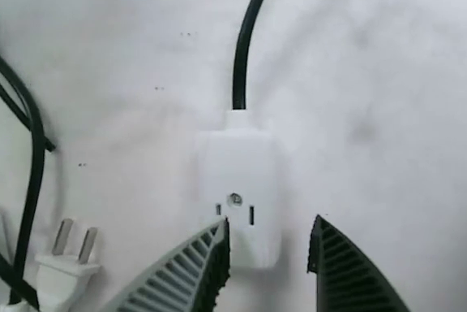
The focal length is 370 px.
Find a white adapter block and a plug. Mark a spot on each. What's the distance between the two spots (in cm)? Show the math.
White adapter block: pixel (238, 188), depth ≈ 13.1 cm
Plug: pixel (64, 276), depth ≈ 14.8 cm
Difference across the image ≈ 7.9 cm
Depth difference = 14.8 − 13.1 = 1.7 cm
Distance = √(difference across the image² + depth difference²) = √(7.9² + 1.7²) = 8.1 cm
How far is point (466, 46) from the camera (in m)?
0.117
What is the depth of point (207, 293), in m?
0.102
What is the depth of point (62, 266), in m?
0.147
